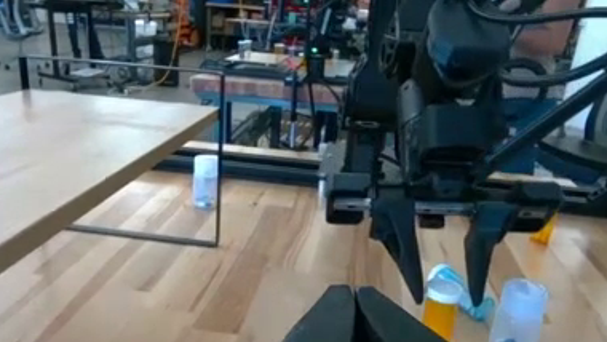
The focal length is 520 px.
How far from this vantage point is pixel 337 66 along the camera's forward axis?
1832 mm

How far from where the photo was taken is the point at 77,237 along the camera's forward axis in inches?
21.49

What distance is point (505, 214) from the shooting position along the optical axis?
38.8 centimetres

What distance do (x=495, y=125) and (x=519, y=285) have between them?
0.123 metres

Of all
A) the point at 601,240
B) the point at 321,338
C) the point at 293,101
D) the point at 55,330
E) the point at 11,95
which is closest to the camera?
the point at 321,338

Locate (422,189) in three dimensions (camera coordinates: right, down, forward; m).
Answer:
(0.092, 0.015, 0.397)

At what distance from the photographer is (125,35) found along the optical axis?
4030 mm

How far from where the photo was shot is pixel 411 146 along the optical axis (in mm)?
402

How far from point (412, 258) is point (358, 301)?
0.293 m

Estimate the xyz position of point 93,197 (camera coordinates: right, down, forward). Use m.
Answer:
(-0.111, 0.014, 0.276)

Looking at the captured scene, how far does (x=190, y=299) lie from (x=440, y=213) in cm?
22.4

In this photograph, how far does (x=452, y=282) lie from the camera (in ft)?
1.520

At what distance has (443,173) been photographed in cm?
39.6

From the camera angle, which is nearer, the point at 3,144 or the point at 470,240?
the point at 3,144

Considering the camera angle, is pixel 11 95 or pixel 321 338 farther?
pixel 11 95

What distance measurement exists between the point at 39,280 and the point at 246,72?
4.543ft

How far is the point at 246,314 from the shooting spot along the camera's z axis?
1.404 feet

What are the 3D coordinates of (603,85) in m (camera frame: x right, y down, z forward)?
(0.384, -0.109, 0.664)

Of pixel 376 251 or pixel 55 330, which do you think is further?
pixel 376 251

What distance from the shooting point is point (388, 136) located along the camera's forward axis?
0.744m

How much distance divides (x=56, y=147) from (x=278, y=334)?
0.211m

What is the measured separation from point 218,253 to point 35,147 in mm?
235

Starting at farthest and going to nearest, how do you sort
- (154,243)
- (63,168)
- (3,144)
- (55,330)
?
(154,243), (55,330), (3,144), (63,168)
